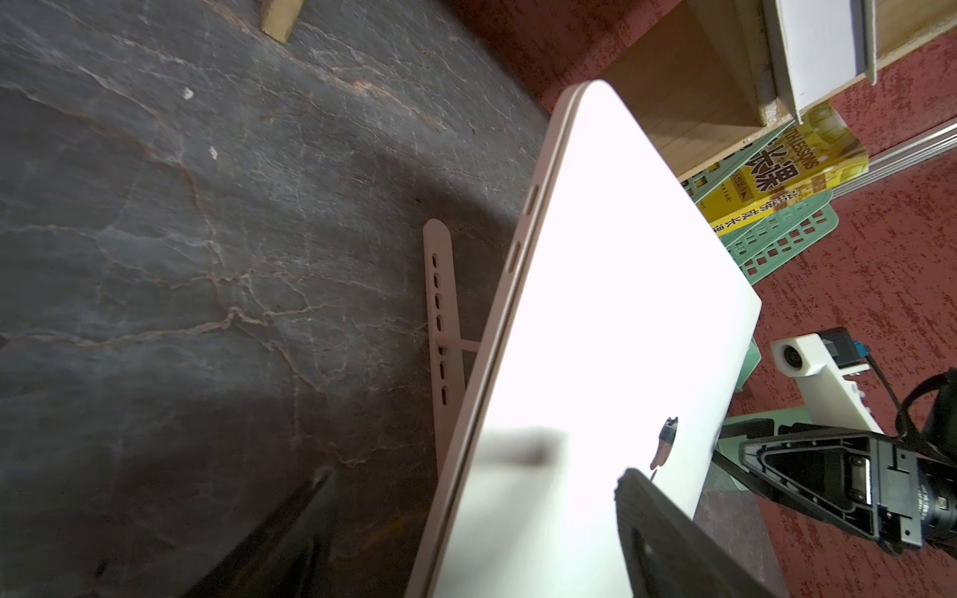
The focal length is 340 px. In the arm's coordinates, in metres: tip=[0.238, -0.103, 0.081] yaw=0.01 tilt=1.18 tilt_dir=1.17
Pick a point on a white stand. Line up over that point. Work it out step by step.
White stand: at (446, 345)
Where the gripper would land: (475, 486)
Offset right in the picture ≈ 0.046 m (measured parallel to the ground, though from here the point appears left of the landing spot)
Offset up in the picture ≈ 0.077 m
Picture right, in the arm's axes = (cos(yaw), sin(yaw)) = (cos(0.01), sin(0.01)) = (1.000, 0.010)
Picture up, in the arm's axes = (-sin(yaw), cos(yaw)) = (-0.010, 1.000)
Move = offset right · picture right + offset up · picture up = 0.046 · (1.000, 0.010) + 0.077 · (-0.010, 1.000) = (0.045, 0.077) m
Goal = tip + move = (0.238, -0.103) + (0.045, 0.077) = (0.283, -0.026) m
Length of the move = √(0.045² + 0.077²) = 0.089 m
Lined up before moving (within 0.02 m)? 0.089 ≥ 0.02, so no
